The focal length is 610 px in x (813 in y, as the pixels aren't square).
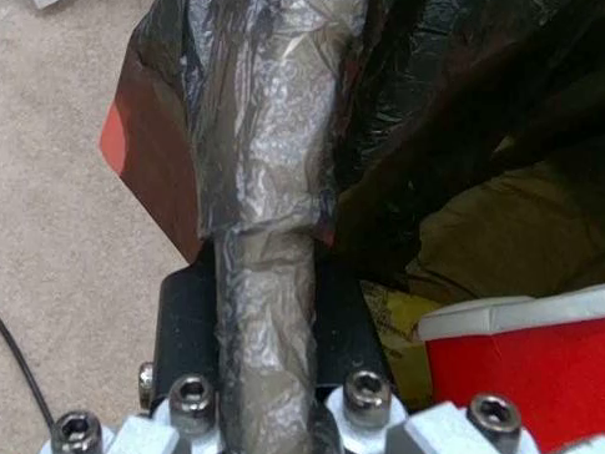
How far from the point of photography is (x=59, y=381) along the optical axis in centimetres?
54.0

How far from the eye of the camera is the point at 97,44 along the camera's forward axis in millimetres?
778

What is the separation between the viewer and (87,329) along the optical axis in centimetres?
56.9

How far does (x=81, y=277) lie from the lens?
1.959 ft

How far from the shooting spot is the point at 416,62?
165mm

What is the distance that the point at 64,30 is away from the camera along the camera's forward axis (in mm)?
790

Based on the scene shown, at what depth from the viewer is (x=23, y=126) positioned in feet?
2.281

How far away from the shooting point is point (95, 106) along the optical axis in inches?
28.23

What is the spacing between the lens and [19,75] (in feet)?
2.430

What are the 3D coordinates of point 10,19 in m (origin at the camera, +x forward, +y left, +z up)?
(0.795, 0.410, 0.220)
